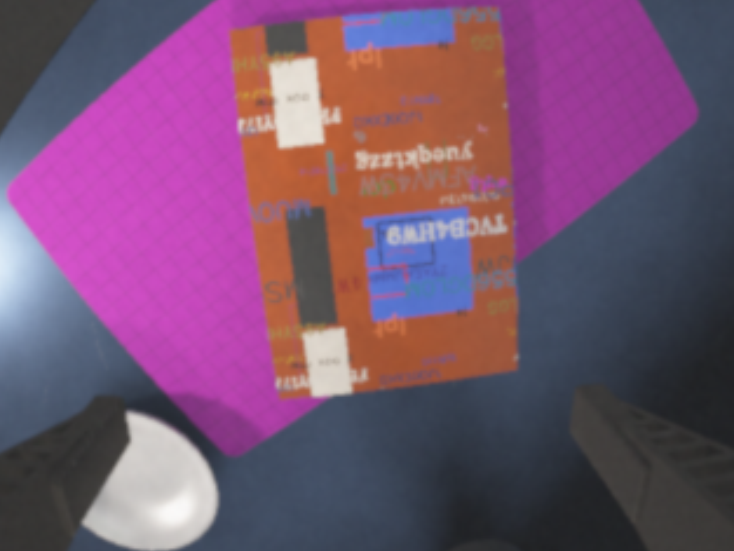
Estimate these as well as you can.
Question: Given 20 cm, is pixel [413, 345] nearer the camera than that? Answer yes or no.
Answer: No

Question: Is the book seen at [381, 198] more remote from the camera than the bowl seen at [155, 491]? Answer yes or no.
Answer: No

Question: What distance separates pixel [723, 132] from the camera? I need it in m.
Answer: 0.378 m

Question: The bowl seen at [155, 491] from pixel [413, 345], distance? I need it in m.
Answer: 0.231 m

